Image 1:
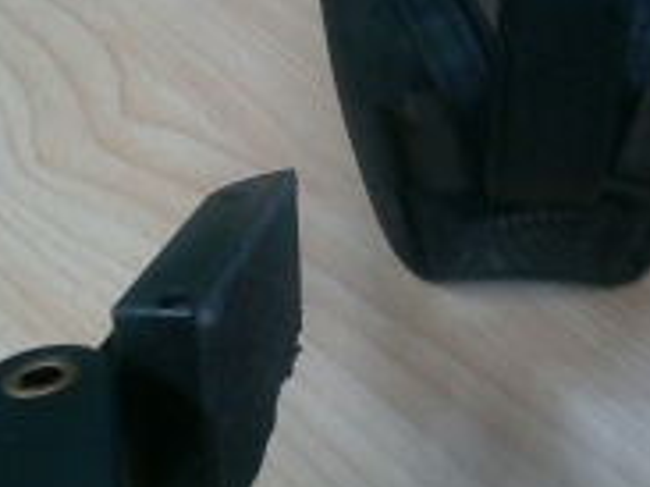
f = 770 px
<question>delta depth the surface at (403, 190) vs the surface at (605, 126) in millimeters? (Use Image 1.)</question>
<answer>By about 31 millimetres.</answer>
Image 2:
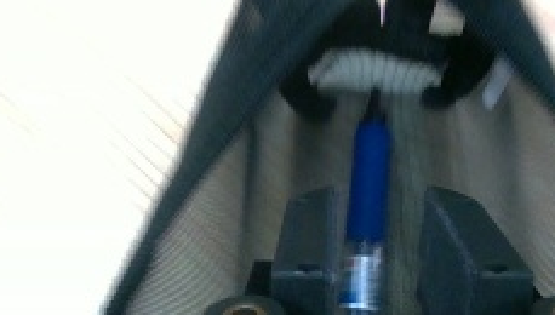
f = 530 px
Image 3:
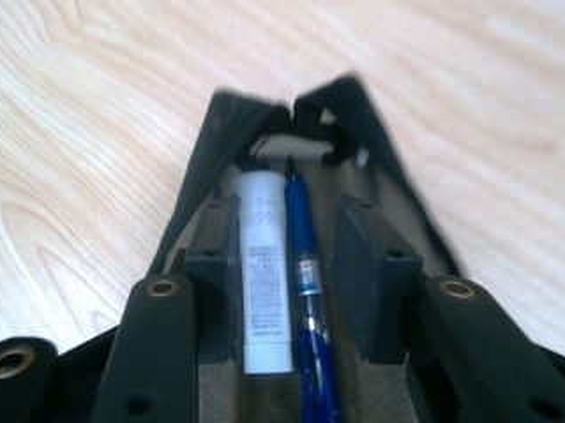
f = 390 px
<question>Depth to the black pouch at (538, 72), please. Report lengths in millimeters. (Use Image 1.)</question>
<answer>It's about 110 millimetres away.</answer>
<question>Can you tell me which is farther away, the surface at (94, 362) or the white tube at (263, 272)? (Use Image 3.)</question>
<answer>That would be the white tube at (263, 272).</answer>
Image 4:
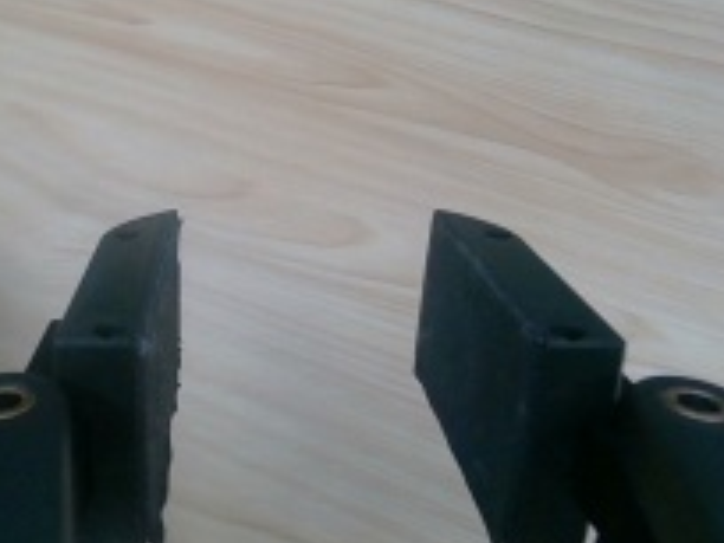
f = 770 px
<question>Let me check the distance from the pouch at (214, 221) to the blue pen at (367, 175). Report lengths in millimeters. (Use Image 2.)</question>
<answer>Estimated: 50 millimetres.</answer>
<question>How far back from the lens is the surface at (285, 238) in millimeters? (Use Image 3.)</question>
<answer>179 millimetres, roughly.</answer>
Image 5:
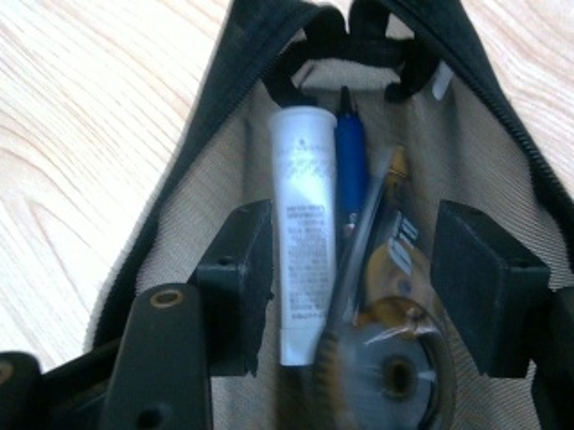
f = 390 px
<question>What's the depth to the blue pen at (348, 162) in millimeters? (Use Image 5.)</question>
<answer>Approximately 149 millimetres.</answer>
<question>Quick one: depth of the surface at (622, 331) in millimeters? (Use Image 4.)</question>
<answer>238 millimetres, roughly.</answer>
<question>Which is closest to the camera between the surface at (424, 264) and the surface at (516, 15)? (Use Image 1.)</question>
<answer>The surface at (516, 15) is closer.</answer>
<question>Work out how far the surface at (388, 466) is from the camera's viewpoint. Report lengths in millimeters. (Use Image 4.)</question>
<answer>The depth is 213 millimetres.</answer>
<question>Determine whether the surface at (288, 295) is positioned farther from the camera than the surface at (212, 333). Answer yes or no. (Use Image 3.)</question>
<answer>yes</answer>
